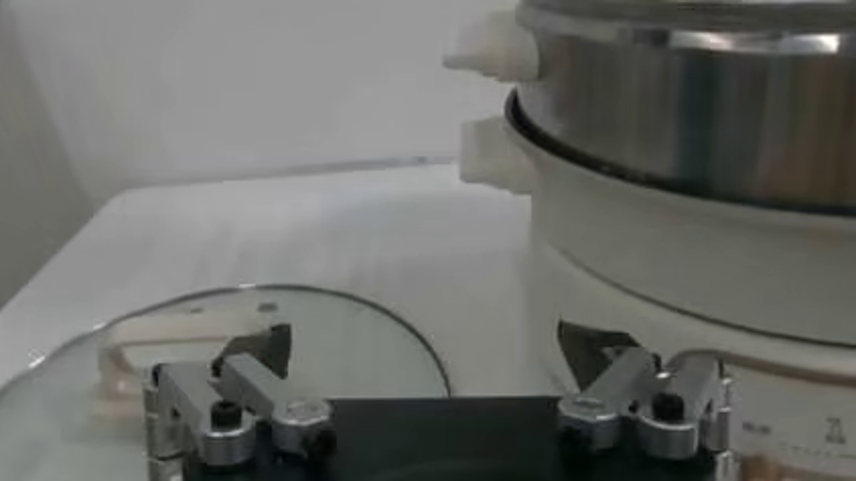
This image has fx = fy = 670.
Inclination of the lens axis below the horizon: 28 degrees
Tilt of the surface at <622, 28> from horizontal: 85 degrees
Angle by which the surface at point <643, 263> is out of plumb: 5 degrees
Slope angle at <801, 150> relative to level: 89 degrees
